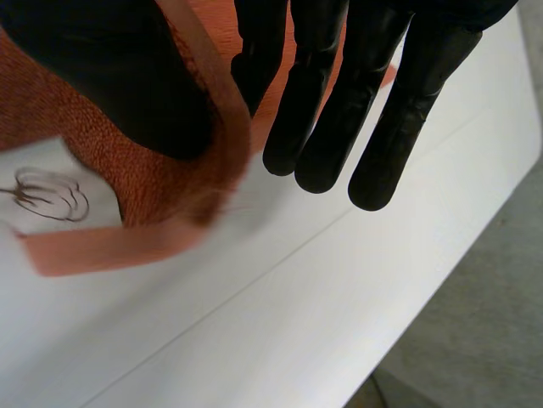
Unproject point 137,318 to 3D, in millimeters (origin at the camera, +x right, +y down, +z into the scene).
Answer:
(-68, 61, 174)

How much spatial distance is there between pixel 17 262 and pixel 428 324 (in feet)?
3.384

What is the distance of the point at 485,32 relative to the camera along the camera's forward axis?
1.390 feet

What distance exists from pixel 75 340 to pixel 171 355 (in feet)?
0.163

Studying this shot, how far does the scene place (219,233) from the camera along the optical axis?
0.199 meters

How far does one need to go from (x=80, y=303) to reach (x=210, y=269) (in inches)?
2.68

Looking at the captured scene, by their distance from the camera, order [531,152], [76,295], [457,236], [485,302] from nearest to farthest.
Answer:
1. [76,295]
2. [457,236]
3. [531,152]
4. [485,302]

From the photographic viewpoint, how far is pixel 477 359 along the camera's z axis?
86.1cm

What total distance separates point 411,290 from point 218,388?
19.3 centimetres

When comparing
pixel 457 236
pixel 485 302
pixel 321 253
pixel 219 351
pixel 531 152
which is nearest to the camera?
pixel 219 351

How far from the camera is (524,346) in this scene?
2.432ft

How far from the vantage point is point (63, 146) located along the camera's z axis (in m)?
0.147

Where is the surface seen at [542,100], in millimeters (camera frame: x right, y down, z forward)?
(438, -161, 530)

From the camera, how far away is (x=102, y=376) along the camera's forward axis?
0.538ft

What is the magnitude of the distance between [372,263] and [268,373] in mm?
120

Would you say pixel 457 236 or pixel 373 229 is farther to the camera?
pixel 457 236

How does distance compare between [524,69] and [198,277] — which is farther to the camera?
[524,69]

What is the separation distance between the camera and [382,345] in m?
0.277

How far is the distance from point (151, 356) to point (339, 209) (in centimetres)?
15.9

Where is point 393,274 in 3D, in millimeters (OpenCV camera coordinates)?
(107, 63, 288)

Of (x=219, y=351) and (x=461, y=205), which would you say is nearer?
(x=219, y=351)

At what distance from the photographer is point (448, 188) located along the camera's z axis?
1.132 ft

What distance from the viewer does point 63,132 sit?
14.6 cm
